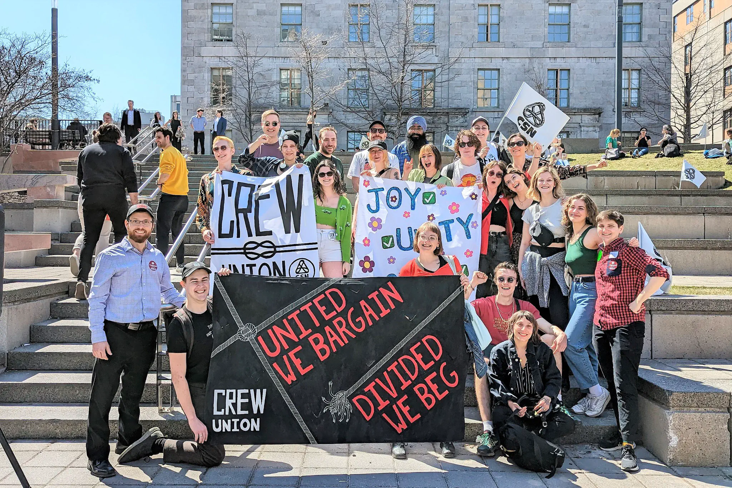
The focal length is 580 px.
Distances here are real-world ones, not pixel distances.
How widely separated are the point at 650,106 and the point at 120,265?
34.8 metres

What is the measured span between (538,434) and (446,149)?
2361 centimetres

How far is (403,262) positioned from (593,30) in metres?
31.5

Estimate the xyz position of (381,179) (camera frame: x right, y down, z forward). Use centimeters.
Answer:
(17, -68, 616)

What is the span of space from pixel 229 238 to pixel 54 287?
8.28 ft

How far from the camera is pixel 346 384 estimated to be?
4.65 m

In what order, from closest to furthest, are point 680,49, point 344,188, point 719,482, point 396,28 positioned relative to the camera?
point 719,482
point 344,188
point 396,28
point 680,49

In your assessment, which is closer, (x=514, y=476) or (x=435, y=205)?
(x=514, y=476)

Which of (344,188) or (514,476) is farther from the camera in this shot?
(344,188)

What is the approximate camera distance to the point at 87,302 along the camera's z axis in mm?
6562

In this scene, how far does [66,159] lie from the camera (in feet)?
61.9

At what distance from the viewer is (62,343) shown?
6.15 metres

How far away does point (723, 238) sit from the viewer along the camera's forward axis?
9.77 m

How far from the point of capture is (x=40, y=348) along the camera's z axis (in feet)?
19.6

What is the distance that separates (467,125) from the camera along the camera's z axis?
3188 centimetres

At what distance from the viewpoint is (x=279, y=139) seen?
755 centimetres

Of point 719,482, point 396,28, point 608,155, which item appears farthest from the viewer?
point 396,28

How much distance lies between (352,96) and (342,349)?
28150 millimetres

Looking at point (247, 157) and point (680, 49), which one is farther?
point (680, 49)

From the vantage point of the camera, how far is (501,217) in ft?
19.9

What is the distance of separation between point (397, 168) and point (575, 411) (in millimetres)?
3236

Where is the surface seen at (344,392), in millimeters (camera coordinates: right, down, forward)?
(-170, 1186, 4637)

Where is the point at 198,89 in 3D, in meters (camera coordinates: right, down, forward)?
(-9.17, -8.48, 31.86)
